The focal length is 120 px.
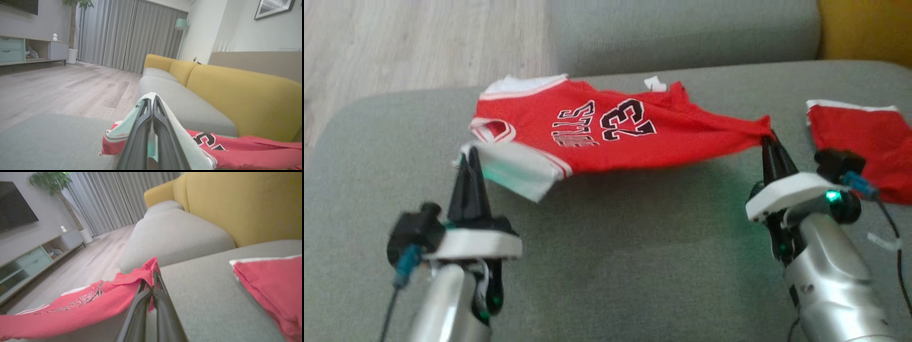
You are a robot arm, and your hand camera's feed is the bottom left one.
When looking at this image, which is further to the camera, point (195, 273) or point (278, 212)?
point (278, 212)

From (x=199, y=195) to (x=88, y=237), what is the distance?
2.995m

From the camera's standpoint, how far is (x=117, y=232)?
3.117m

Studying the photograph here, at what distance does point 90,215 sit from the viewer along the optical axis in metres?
3.476

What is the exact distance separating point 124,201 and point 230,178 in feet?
10.901

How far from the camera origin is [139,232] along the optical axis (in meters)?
0.862

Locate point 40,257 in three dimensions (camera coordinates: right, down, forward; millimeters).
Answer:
(-1769, -143, 1809)

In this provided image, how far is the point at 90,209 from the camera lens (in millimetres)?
3404

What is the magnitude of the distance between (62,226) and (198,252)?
10.190 feet

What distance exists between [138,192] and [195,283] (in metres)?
3.530

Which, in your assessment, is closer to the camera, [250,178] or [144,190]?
[250,178]

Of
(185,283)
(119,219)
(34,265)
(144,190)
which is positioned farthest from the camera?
(119,219)

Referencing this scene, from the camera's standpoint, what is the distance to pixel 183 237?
550 mm

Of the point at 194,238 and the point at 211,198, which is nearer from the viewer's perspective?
the point at 194,238

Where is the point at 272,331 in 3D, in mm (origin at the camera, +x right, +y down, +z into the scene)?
(160, 86, 143)

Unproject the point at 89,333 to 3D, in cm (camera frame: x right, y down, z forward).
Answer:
(-11.7, 12.8, 21.6)

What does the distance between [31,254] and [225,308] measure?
2458mm

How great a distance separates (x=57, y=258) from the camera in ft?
6.858

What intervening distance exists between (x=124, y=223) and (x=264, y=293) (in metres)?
3.789

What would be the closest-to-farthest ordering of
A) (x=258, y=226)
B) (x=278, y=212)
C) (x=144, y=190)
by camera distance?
(x=278, y=212) → (x=258, y=226) → (x=144, y=190)

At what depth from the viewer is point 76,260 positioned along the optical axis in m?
2.152

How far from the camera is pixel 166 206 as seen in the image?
1706 millimetres

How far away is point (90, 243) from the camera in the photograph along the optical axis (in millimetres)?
3045
